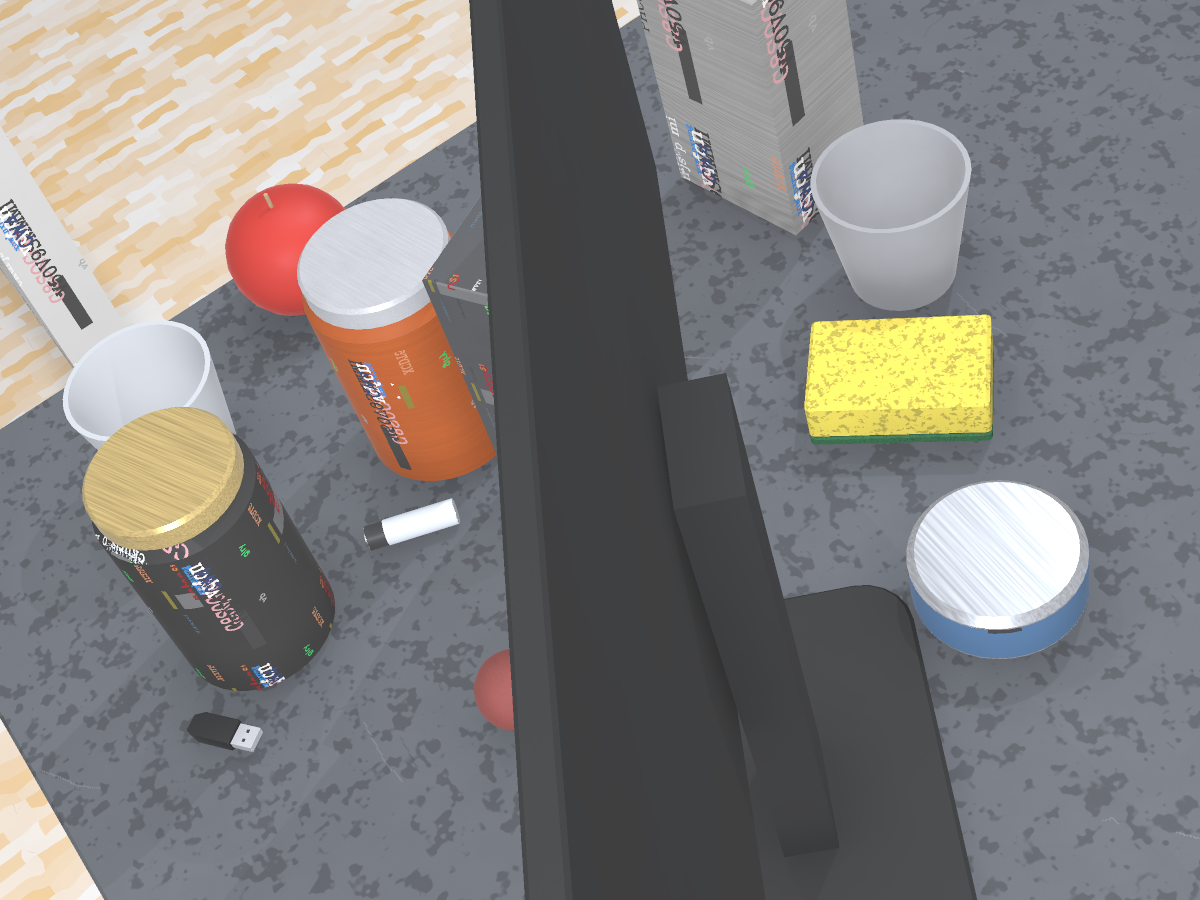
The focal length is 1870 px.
**Report the depth value at the battery at <411, 524>. Give it in cm. A rough figure will do. Just the number.**
100

**How far is the plug at <224, 732> located from the jar at <209, 547> in cm? A rough figure will do. Just the number.**
12

**Determine the distance from the cup at <895, 194> to the battery at <411, 524>. Give it in cm. A rough figure will do. Just the number.**
33

**How far is the cup at <895, 194> from where the picture was taken in cm? A rough figure will do. Just the number.**
104

**Please report the distance between the lens and the plug at <224, 732>. Give it in cm. A rough figure will do. Just the number.**
95

**How much further from the camera does pixel <188, 337> appear to be than the jar at <209, 547> in cm? A rough figure will do. Just the number.**
16

**Which of pixel <485, 524> and pixel <173, 119> is the camera farther from?**
pixel <173, 119>

